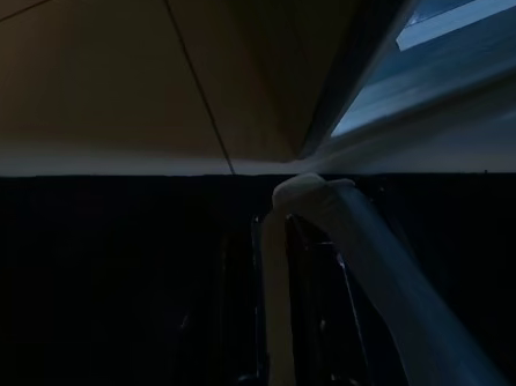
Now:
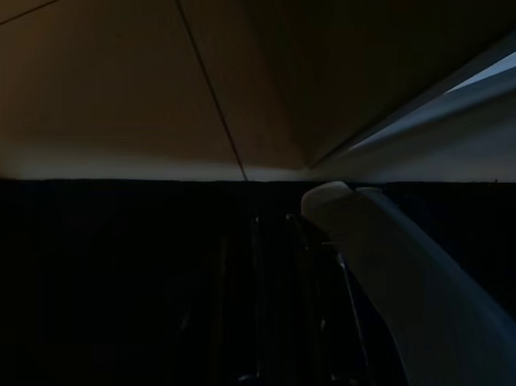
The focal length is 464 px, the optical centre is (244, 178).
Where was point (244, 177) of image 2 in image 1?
[232, 171]
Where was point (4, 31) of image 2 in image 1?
out of view
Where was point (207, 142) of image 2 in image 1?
[194, 137]
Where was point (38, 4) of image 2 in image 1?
[28, 5]
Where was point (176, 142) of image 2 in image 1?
[163, 138]
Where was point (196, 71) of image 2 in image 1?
[183, 67]
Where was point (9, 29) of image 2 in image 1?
out of view
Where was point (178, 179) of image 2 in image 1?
[165, 174]
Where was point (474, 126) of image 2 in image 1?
[462, 116]
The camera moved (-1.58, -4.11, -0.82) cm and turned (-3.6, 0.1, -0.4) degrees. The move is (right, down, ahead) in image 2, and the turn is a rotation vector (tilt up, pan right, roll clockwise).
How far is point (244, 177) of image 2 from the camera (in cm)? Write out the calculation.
Match in image 1: (232, 171)
Lens distortion: small
Corrected for the turn = (232, 171) rotated by (3.6, -0.1, 0.4) degrees = (231, 142)
Disparity in y = 142 - 177 = -35 px
Pixels from centre = 142 - 178 = -36 px
Depth = (focal length * move down - pixels from centre * move ahead) / disparity = (464 * (-4.11) - (-36) * (-0.82)) / (-35) = (-1907.04 - 29.52) / (-35) = -1936.56 / (-35) = 55.3 cm
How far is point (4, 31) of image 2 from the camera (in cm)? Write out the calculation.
Match in image 1: out of view, so can't triangulate
Depth by eye: about 59.3 cm
